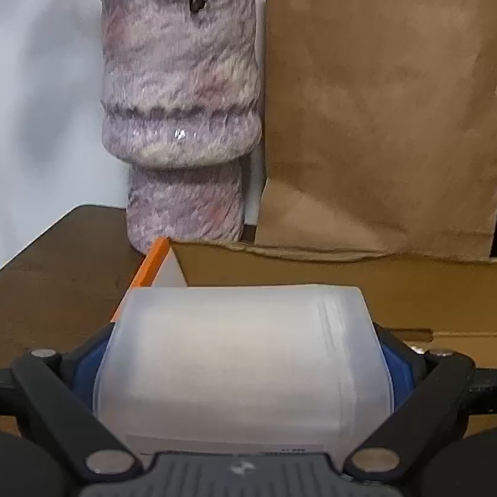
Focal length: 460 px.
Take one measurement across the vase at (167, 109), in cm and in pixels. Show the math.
Real size ≈ 12.6 cm
Opposite edges: (103, 111), (261, 108)
Size in pixels = sqrt((261 - 103)^2 + (111 - 108)^2) = 158 px
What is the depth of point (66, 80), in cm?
47.2
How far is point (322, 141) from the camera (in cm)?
36.5
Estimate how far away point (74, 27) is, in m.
0.44
